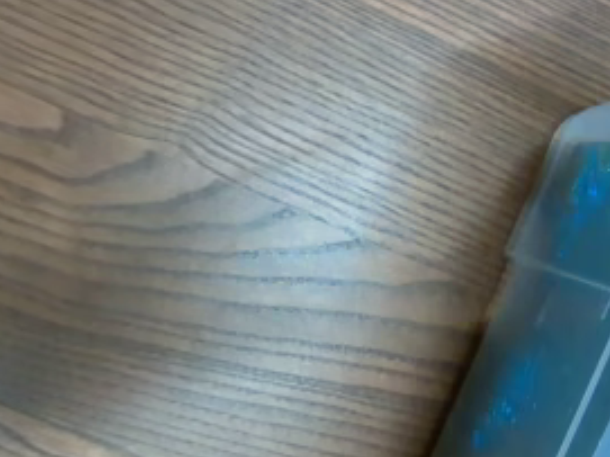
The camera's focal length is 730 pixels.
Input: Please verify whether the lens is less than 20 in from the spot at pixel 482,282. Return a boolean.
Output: true
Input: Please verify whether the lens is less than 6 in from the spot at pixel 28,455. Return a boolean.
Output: false
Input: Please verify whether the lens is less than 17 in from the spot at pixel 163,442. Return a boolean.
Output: true
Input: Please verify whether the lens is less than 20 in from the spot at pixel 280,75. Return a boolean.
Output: true
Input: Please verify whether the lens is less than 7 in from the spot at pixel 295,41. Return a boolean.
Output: false
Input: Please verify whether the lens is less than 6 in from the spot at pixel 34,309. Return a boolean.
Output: false
